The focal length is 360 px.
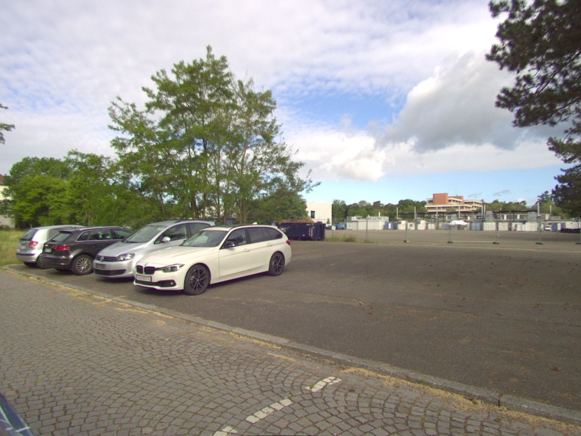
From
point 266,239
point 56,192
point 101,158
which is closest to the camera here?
point 266,239

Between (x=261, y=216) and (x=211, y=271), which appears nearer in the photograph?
(x=211, y=271)

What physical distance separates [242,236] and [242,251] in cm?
62

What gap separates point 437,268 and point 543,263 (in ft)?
11.7

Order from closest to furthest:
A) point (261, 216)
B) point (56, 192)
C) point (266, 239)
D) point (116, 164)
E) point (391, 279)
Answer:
point (391, 279), point (266, 239), point (116, 164), point (261, 216), point (56, 192)

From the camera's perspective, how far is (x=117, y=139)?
58.1 feet

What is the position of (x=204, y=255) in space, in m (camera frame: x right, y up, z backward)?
(-1.92, -0.80, -8.04)

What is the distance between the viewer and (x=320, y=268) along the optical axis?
11.3 meters

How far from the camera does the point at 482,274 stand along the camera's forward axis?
9.58 metres

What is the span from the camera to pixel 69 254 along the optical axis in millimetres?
10635

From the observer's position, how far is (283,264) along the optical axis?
1022 cm

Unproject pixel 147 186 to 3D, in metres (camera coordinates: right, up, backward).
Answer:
(-7.48, 1.59, -18.73)

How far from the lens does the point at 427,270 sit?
33.7 feet

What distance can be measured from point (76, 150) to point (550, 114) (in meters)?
18.5

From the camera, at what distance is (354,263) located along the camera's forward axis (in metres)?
12.2

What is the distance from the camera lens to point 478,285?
827 centimetres

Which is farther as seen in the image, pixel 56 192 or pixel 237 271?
pixel 56 192

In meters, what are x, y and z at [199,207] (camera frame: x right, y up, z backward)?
(-5.81, 0.66, -22.85)

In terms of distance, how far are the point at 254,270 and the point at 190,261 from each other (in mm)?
2011

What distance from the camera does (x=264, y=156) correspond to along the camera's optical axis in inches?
843

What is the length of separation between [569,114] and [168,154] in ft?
51.6

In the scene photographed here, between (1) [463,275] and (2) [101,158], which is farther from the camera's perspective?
(2) [101,158]

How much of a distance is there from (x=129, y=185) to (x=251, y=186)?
6608 millimetres
